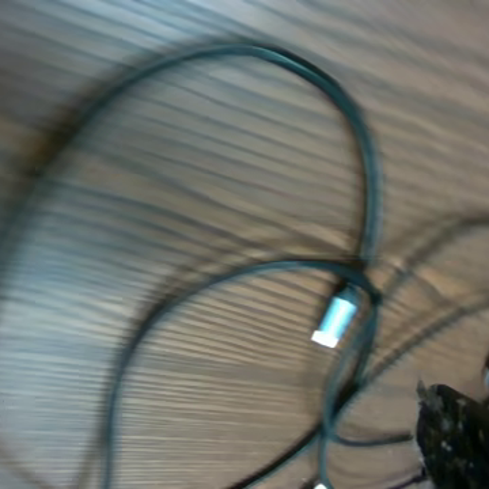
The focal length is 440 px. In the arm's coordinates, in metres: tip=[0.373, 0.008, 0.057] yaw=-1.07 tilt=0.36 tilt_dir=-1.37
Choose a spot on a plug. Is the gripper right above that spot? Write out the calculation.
Plug: pixel (340, 311)
Where the gripper would land: (141, 245)
Offset right in the image ≈ 0.083 m
Offset up in the image ≈ -0.048 m
Image right, in the arm's axes = (cos(yaw), sin(yaw)) = (cos(-1.07), sin(-1.07)) = (0.480, -0.877)
Image up, in the arm's axes = (-sin(yaw), cos(yaw)) = (0.877, 0.480)
Move = offset right * image right + offset up * image up = 0.083 * (0.480, -0.877) + (-0.048) * (0.877, 0.480) = (-0.002, -0.096) m
Target = tip + move = (0.373, 0.008) + (-0.002, -0.096) = (0.371, -0.088) m
Distance to move = sqrt((-0.002)^2 + (-0.096)^2) = 0.096 m
Lined up (within 0.02 m)? 0.096 >= 0.02, so no
